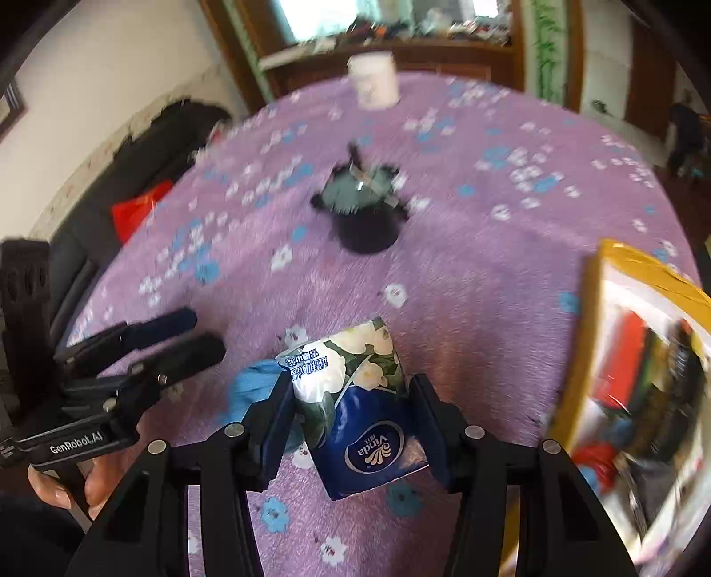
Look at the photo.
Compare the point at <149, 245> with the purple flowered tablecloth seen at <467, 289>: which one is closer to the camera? the purple flowered tablecloth seen at <467, 289>
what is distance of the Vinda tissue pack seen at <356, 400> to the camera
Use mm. 110 mm
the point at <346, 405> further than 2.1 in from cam yep
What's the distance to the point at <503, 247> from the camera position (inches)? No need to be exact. 8 in
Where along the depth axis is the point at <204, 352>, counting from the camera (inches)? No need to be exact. 5 in
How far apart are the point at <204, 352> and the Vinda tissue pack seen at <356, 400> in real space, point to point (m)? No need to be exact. 0.08 m
